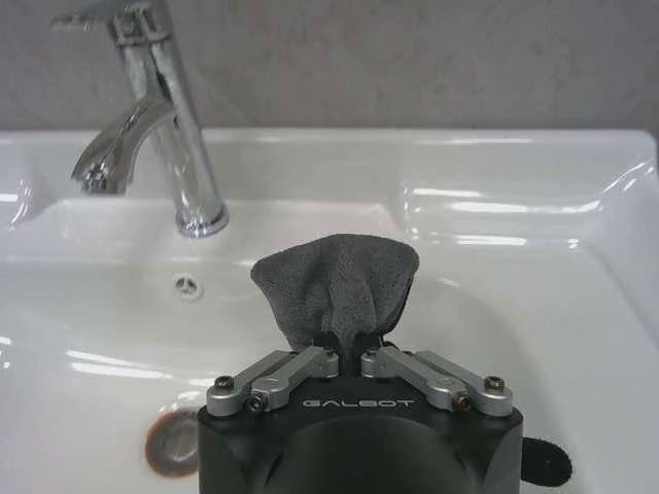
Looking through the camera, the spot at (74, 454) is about 14.1 in away.
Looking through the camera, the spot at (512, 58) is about 13.3 in away.
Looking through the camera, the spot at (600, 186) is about 14.2 in away.
